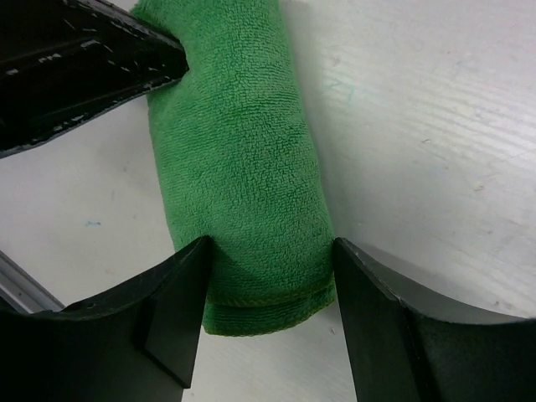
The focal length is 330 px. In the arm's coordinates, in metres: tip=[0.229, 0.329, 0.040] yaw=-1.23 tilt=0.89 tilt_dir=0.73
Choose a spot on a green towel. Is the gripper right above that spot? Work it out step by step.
Green towel: pixel (237, 163)
Where the gripper would land: (271, 245)
Error right in the image ≈ -0.008 m
Error up in the image ≈ 0.036 m
Image right, in the arm's axes = (cos(yaw), sin(yaw)) = (cos(-1.23), sin(-1.23)) = (0.334, -0.942)
Image up, in the arm's axes = (-sin(yaw), cos(yaw)) = (0.942, 0.334)
Move = error right × image right + error up × image up = -0.008 × (0.334, -0.942) + 0.036 × (0.942, 0.334) = (0.031, 0.020) m
Target = tip + move = (0.229, 0.329) + (0.031, 0.020) = (0.260, 0.349) m
Length of the move = √(0.031² + 0.020²) = 0.037 m
Lined up (within 0.02 m)? 0.037 ≥ 0.02, so no
